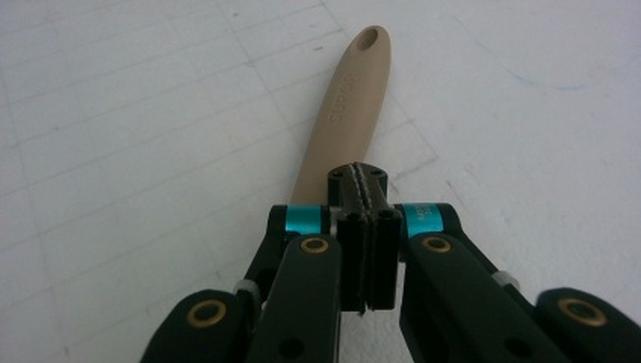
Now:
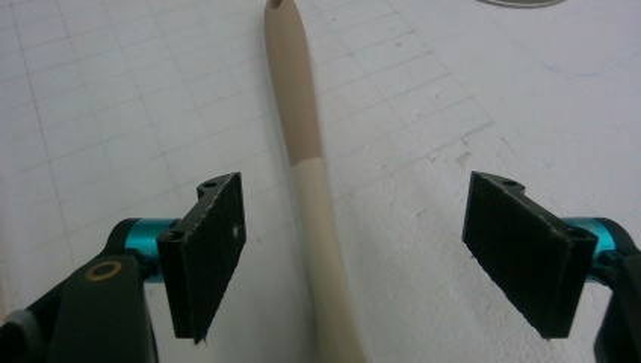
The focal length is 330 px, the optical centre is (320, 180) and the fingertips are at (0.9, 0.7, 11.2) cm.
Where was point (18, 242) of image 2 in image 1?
out of view
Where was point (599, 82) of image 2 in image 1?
[585, 98]
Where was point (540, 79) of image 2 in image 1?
[507, 94]
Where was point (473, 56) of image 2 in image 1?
[420, 63]
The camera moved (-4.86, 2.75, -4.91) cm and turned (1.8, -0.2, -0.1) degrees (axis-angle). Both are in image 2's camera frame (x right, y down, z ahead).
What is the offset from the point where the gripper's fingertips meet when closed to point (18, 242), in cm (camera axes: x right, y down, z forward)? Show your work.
Match in image 1: out of view, so can't triangulate
Estimated depth ≈ 13.7 cm
Right of the camera ≈ -12.7 cm
Down from the camera ≈ 2.6 cm
Offset = (right, down, depth) - fingertips = (-12.7, 2.6, 13.7) - (0.9, 0.7, 11.2) = (-13.6, 1.9, 2.5) cm
Would closing now pinch that exact spot? no
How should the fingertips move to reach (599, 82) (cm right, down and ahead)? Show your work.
Match in image 1: (585, 98)
Lens distortion: small
With the camera's turn undone = (585, 98) rotated by (-1.8, 0.2, 0.1) degrees = (585, 109)
Shift in y = 109 - 82 = 27 px
Pixels from centre = 109 - 180 = -71 px
Depth = (focal length · move down - pixels from centre · move ahead) / shift = (330 · 2.75 - (-71) · (-4.91)) / 27 = (907.5 - 348.61) / 27 = 558.89 / 27 = 20.7 cm
Right of the camera ≈ 17.7 cm
Down from the camera ≈ -6.3 cm
Offset = (right, down, depth) - fingertips = (17.7, -6.3, 20.7) - (0.9, 0.7, 11.2) = (16.8, -7.0, 9.5) cm
Would closing now pinch that exact spot? no
